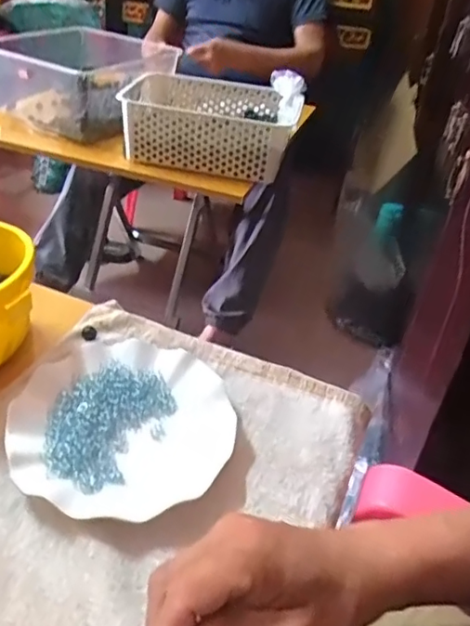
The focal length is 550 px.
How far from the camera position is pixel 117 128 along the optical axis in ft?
3.275

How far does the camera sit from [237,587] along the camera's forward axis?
0.916 ft

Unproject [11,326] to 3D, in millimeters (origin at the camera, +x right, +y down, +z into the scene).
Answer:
(-195, 12, 473)

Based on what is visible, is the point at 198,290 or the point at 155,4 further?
the point at 155,4

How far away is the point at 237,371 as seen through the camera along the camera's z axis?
55.5 centimetres

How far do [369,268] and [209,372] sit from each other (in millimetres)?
1048

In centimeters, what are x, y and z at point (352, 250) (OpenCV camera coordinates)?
(30.5, -16.5, 146.0)

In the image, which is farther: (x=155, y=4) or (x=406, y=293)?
(x=155, y=4)

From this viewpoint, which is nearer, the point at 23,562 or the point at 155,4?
the point at 23,562

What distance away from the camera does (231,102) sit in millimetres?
1052

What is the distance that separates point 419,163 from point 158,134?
0.887m

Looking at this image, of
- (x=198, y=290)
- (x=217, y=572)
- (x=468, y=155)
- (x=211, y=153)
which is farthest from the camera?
(x=198, y=290)

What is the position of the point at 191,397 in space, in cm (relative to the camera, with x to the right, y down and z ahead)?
(-4.0, 7.6, 51.0)

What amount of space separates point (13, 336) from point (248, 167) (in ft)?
1.812

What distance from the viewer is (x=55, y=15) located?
163.3 cm

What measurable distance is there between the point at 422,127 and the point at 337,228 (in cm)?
33.3

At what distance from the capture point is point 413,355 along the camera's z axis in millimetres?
1170

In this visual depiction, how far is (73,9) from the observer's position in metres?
1.633

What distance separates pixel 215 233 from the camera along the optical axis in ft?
4.122

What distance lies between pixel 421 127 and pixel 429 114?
65 mm

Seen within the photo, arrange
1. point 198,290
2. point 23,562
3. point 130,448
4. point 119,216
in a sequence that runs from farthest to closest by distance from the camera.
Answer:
point 119,216
point 198,290
point 130,448
point 23,562

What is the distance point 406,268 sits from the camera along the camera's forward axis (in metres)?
1.375

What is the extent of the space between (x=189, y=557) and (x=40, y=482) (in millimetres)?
162
